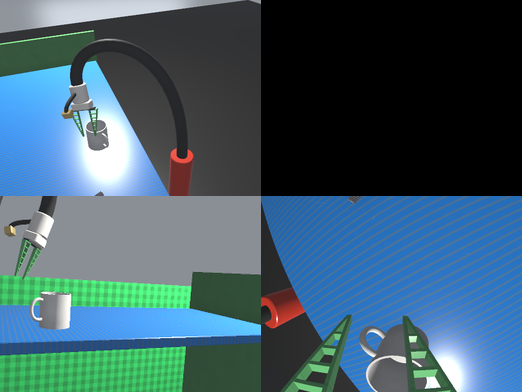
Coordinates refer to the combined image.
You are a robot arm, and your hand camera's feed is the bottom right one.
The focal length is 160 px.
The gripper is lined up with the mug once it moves 0.016 meters right and 0.165 meters down.
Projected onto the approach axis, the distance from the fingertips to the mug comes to 0.065 meters.
